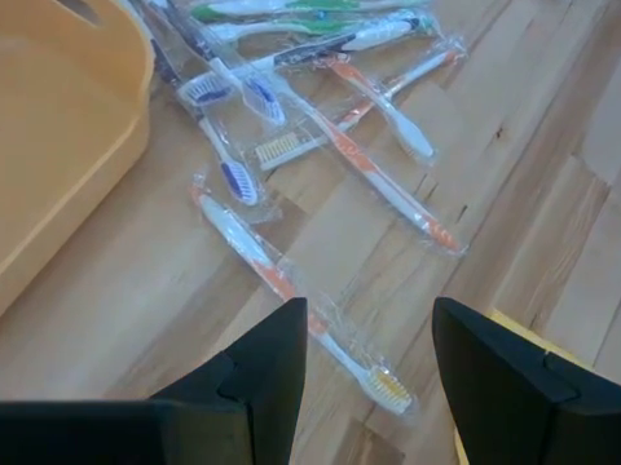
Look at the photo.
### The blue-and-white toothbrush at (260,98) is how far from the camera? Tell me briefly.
Depth: 226 millimetres.

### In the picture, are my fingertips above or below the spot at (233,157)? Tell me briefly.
The fingertips appear below the spot at (233,157) in the picture.

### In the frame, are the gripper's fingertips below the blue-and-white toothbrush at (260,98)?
Yes.

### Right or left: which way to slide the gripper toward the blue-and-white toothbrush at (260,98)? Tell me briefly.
Confirmed: left.

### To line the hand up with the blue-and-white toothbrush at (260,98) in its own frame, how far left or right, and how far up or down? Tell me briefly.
Go 53 millimetres left and 48 millimetres up.

